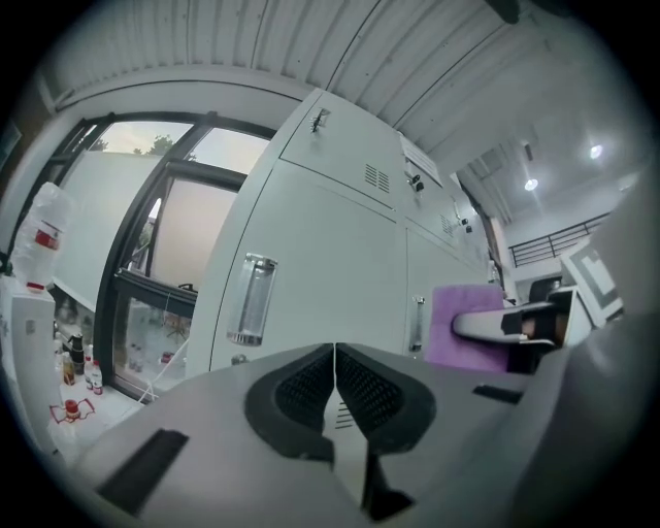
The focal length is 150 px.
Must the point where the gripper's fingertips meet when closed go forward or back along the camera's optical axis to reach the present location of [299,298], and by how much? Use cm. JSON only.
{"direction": "forward", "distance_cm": 8.5}

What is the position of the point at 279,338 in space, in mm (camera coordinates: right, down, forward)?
(-63, 89, 172)

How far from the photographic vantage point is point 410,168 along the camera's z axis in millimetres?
415

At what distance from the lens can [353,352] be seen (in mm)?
91

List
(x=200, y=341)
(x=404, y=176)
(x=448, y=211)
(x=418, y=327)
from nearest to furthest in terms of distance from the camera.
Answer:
(x=200, y=341) → (x=418, y=327) → (x=404, y=176) → (x=448, y=211)

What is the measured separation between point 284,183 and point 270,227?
0.272ft

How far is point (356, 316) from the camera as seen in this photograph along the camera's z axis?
0.727ft

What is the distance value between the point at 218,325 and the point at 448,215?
655 mm

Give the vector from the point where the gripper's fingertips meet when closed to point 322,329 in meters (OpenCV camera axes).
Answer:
(-0.021, 0.032, 0.087)

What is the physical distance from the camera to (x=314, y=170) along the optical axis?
0.255 meters

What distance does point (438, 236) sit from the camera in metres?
0.381

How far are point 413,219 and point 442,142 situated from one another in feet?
5.534

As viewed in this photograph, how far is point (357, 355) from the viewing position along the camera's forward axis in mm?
86

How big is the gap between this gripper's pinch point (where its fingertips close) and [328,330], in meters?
0.097

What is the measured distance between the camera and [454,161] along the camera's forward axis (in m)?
1.118

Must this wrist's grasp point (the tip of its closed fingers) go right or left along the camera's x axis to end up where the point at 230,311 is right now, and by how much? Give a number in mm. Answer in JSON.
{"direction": "left", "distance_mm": 125}

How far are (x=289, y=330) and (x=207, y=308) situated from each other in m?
0.100

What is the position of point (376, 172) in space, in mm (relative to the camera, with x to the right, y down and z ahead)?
(105, -217, 329)

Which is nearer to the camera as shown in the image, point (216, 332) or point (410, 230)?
point (216, 332)

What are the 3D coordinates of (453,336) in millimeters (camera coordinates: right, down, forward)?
(140, 84, 144)

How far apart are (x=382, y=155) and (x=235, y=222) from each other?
401 mm

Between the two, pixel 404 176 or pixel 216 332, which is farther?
pixel 404 176

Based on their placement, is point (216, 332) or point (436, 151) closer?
point (216, 332)

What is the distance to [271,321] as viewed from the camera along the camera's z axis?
0.174 m

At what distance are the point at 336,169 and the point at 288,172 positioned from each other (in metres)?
0.100

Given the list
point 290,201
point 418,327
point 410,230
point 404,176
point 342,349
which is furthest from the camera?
point 404,176

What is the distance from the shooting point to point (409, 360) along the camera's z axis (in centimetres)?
7.6
